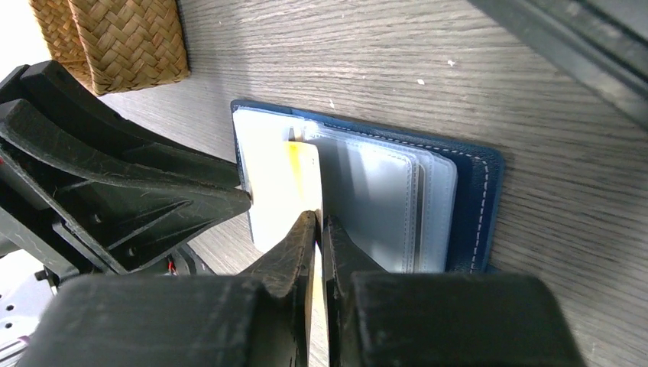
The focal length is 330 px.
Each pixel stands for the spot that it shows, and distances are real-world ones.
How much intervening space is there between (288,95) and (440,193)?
0.301 ft

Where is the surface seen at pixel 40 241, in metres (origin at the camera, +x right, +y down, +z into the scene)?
(-0.135, 0.027, 0.154)

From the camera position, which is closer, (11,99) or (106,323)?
(106,323)

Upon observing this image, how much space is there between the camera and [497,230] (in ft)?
0.345

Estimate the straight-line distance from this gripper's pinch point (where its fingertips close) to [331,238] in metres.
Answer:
0.038

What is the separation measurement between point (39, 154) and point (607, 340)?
0.678ft

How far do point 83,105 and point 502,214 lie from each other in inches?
7.96

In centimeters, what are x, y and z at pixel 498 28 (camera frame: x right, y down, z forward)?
(4.6, -4.2, 8.7)

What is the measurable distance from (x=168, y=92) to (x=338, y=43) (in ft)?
0.743

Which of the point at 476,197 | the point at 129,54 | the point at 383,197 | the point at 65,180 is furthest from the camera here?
the point at 129,54

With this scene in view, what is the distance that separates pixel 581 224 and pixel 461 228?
0.109ft

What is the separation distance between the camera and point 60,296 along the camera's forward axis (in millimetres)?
33

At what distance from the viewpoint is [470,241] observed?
110mm

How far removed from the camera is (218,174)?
8.36 inches

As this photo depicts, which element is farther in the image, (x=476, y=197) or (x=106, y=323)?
(x=476, y=197)

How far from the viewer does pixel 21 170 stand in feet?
0.440

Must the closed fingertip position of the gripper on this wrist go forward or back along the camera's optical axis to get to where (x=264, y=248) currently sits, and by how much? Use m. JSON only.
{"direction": "forward", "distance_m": 0.068}

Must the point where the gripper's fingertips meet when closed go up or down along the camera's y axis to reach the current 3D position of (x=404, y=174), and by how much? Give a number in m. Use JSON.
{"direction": "up", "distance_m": 0.021}

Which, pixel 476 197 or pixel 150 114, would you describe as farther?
pixel 150 114

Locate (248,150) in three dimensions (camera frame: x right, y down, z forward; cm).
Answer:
(-4.5, -2.0, 19.3)

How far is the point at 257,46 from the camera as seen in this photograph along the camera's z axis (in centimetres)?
17.1

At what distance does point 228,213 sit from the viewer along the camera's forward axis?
20.5cm

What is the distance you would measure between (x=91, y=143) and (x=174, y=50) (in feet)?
0.289

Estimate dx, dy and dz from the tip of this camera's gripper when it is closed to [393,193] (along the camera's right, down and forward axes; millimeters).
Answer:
(29, -13, -23)

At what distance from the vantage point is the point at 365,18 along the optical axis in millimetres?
117

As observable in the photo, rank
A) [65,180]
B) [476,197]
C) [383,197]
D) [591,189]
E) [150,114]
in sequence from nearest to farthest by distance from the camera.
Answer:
[591,189], [476,197], [383,197], [65,180], [150,114]

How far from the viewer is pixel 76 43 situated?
378 millimetres
